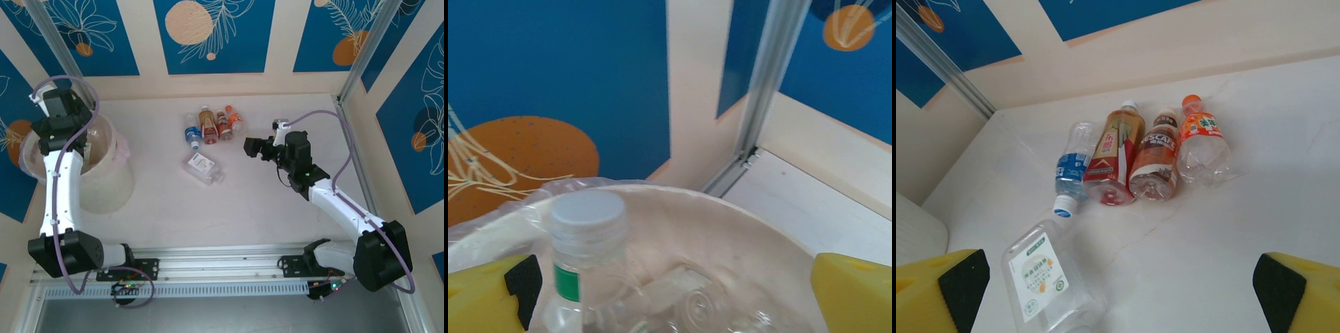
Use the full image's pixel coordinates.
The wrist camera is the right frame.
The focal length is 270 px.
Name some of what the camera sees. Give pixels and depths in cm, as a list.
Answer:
- red bottle [1112,156]: 36.2 cm
- blue bottle [1071,167]: 39.4 cm
- orange bottle [1202,142]: 32.4 cm
- brown bottle [1155,162]: 33.0 cm
- flat bottle [1045,279]: 30.4 cm

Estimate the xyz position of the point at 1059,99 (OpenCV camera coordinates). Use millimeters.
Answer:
(-149, -171, 694)

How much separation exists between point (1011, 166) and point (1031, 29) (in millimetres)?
284

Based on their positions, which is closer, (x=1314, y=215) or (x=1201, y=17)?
(x=1314, y=215)

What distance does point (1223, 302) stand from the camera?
0.262m

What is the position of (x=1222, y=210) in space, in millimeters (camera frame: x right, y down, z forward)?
(123, 51, 321)

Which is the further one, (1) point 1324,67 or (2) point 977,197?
(2) point 977,197

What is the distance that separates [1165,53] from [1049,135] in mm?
288

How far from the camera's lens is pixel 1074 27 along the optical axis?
1.669 feet

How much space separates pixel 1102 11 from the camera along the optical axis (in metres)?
0.464

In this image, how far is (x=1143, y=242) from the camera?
1.110ft

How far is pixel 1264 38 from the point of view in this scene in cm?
41.2

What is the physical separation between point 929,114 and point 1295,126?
80.9 cm

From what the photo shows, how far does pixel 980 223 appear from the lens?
1.641 ft

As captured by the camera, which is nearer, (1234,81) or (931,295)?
(931,295)

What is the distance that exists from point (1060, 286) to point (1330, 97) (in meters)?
0.406

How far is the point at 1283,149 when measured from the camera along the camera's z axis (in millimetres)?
336

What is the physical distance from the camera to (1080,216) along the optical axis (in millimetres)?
407
